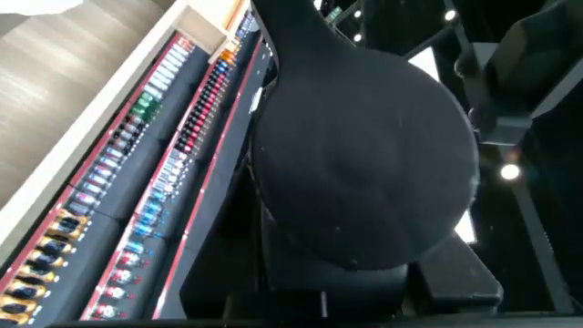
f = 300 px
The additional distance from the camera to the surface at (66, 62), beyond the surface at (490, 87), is 54 centimeters.
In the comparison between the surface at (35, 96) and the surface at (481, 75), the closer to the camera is the surface at (481, 75).
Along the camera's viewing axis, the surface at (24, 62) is 68 centimeters out.
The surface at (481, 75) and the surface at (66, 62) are 90 centimeters apart.
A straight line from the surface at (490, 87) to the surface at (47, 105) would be 84 centimeters long.
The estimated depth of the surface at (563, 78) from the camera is 18 centimeters.
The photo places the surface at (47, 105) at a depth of 68 centimeters.
